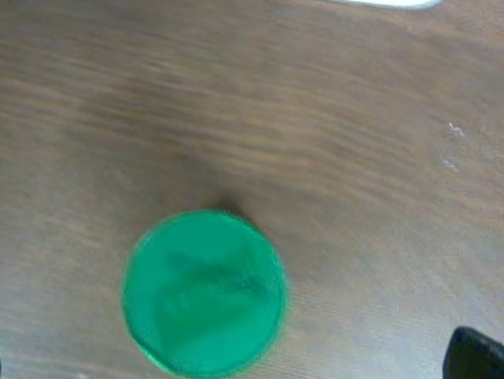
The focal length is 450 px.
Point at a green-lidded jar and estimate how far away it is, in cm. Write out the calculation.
Pixel: (206, 283)
Opposite edges: (123, 295), (286, 295)
Size in the image = 286 - 123 = 163 px
True size ≈ 6.4 cm
Depth = focal length × true size / size in the image = 450 × 6.4 / 163 = 17.7 cm
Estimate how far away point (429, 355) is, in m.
0.251
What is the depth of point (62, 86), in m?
0.270
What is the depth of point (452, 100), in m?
0.260
